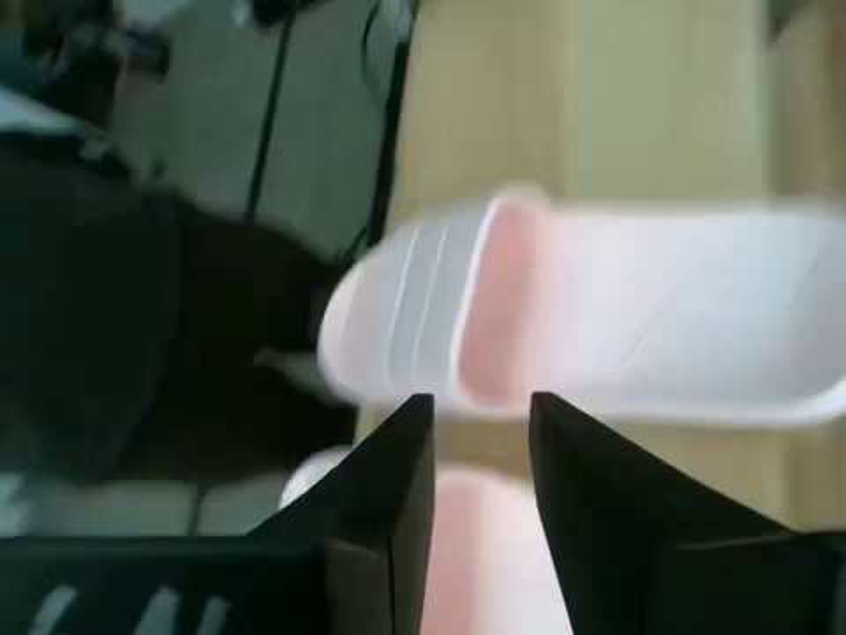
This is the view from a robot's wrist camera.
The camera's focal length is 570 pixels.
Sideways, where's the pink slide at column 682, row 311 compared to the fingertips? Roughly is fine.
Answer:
9 cm to the right
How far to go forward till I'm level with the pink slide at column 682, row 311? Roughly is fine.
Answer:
13 cm
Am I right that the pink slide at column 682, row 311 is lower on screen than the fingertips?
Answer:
no
